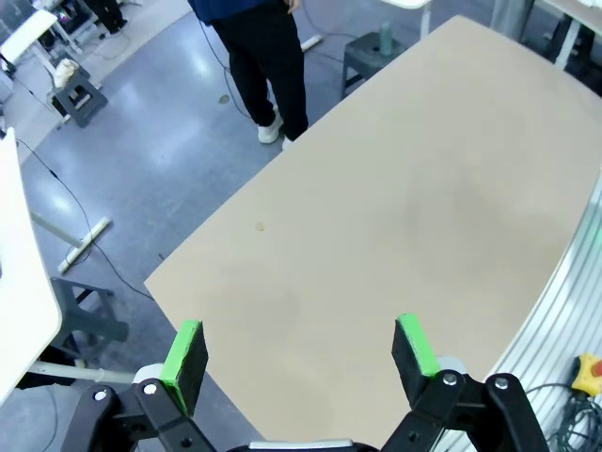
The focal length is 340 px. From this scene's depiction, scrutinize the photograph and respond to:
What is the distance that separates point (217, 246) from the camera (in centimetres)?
67.3

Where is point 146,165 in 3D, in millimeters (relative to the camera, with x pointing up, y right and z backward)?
(432, -995, -2032)

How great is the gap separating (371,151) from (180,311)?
1.672 ft

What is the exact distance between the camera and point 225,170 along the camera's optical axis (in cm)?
188.2

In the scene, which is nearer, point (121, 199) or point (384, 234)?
point (384, 234)

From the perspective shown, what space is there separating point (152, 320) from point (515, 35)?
2871 mm

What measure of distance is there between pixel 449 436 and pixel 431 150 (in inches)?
23.64

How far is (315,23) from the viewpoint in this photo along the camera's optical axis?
2.37m

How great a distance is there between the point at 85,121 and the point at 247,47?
6.731 feet

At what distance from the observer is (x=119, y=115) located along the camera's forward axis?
234.8cm

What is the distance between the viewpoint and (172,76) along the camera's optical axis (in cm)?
240.4

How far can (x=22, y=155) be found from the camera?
2557 mm

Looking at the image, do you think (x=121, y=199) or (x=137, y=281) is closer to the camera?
(x=137, y=281)

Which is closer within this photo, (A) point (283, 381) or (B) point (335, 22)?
(A) point (283, 381)

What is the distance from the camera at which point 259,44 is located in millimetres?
1143

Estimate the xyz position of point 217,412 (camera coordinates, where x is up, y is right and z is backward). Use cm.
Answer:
(-81.7, -37.1, -136.6)

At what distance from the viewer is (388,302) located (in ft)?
1.86
